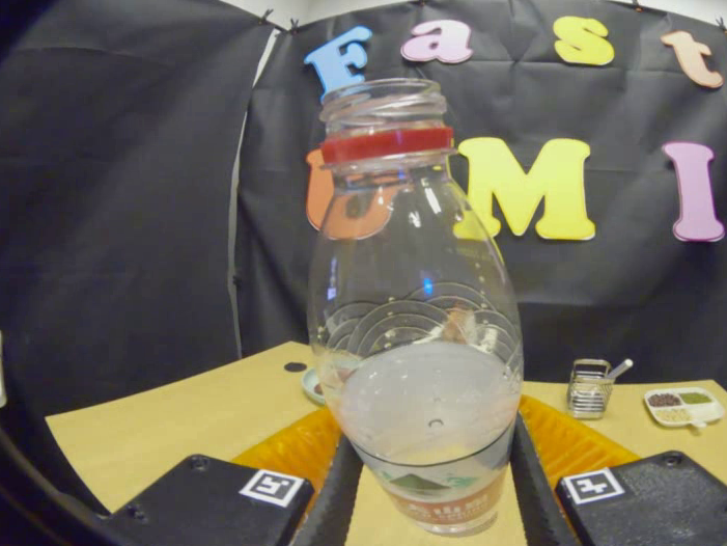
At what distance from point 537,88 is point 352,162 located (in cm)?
97.5

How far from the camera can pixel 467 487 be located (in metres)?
0.096

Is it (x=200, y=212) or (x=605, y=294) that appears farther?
(x=200, y=212)

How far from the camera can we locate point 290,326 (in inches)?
42.40

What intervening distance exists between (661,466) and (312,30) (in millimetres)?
1746

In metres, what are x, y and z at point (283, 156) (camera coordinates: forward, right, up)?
(1.118, -0.298, 0.461)

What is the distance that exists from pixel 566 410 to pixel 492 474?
0.524 meters

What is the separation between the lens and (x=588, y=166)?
65.9 centimetres

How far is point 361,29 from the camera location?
1033 mm

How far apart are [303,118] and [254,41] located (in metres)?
0.648

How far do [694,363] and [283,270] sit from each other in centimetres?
122.7

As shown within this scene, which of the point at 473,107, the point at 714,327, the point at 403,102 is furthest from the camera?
the point at 473,107

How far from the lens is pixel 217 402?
1.974 ft

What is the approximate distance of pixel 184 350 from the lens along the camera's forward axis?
3.411ft

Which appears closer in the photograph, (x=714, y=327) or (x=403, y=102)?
(x=403, y=102)

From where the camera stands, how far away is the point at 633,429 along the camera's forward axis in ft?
1.191

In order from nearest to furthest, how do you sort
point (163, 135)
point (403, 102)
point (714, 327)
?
point (403, 102) → point (714, 327) → point (163, 135)

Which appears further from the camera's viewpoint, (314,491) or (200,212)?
(200,212)

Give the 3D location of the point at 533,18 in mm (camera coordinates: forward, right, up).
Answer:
(716, 502, 995)

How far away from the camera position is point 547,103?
2.350 ft

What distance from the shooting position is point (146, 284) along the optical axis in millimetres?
945

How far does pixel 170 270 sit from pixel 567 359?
1196 millimetres

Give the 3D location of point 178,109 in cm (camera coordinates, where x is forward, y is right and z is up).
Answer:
(97.5, -71.9, 65.8)
